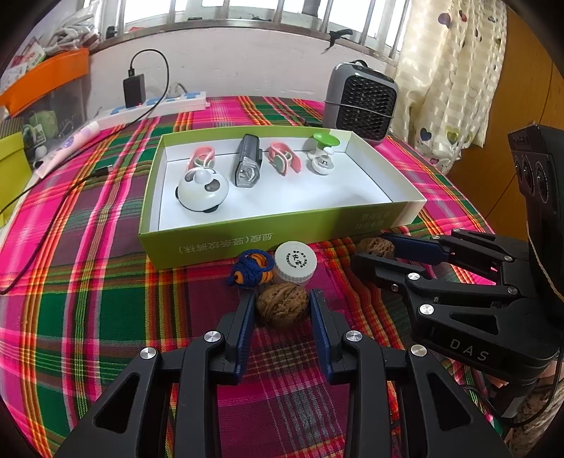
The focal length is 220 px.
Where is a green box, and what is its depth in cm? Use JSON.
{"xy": [376, 197], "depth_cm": 22.1}
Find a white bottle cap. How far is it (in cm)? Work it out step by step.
Position in the image: (294, 258)
Edge pixels: (274, 260), (316, 265)
Size in pixels = sqrt((316 - 274)**2 + (265 - 260)**2) = 42 px
True size ~ 2.5 cm
Distance from the camera = focal length * true size / size in pixels = 220 * 2.5 / 42 = 13.1 cm
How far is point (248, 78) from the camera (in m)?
0.46
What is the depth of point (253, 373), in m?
0.10
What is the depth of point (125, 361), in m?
0.09
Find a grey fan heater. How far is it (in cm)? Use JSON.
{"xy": [361, 99], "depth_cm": 25.7}
